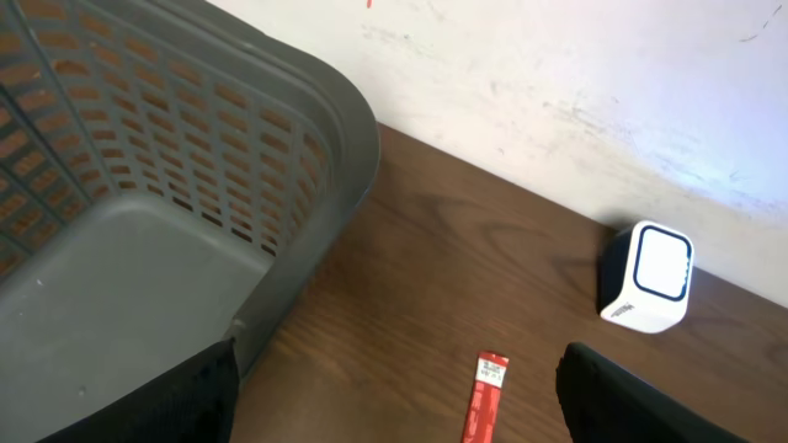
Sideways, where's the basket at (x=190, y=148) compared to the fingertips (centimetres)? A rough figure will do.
18 to the left

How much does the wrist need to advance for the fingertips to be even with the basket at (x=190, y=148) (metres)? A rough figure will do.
0.26

